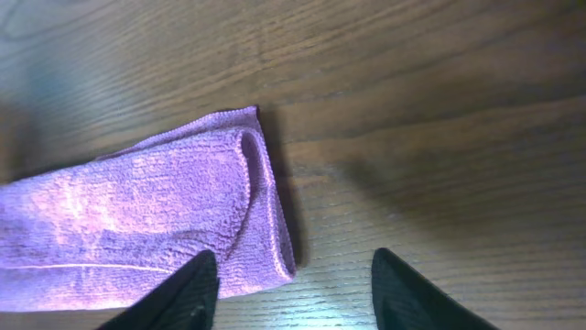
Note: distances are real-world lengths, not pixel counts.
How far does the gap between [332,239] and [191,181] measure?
0.283 ft

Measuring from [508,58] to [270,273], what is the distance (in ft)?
0.515

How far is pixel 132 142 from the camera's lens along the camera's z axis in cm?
23.1

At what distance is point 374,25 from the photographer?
168mm

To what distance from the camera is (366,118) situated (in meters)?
0.163

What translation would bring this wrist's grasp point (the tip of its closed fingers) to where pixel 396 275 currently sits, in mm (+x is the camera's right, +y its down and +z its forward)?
(27, -7, -20)

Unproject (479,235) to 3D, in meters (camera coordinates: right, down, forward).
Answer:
(0.087, 0.033, 0.136)

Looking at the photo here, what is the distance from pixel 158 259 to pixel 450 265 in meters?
0.160

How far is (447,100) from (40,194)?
289mm

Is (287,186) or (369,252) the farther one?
(287,186)

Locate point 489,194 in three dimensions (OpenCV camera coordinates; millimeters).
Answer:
(92, 14, 136)

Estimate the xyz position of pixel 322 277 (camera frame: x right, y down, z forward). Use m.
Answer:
(0.018, 0.062, 0.161)

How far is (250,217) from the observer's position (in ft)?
0.532

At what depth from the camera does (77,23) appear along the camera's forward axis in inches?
11.16

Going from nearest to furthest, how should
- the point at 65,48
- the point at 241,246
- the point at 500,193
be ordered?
the point at 500,193 → the point at 241,246 → the point at 65,48

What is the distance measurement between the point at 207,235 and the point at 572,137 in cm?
18.1

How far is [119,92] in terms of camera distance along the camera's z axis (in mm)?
245

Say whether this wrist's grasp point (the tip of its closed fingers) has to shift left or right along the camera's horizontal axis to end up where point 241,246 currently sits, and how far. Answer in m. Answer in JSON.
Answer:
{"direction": "left", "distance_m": 0.026}

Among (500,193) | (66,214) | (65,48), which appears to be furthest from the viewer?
(65,48)

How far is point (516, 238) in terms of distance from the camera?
0.130m

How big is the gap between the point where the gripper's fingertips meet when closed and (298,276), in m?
0.077

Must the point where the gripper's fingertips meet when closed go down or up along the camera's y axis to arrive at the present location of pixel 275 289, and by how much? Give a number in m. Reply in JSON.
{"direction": "down", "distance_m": 0.037}

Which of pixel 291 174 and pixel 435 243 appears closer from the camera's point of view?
pixel 435 243

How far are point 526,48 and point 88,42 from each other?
0.332 meters

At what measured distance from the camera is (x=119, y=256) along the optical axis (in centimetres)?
19.6

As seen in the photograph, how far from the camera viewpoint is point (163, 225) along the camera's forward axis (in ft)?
0.615
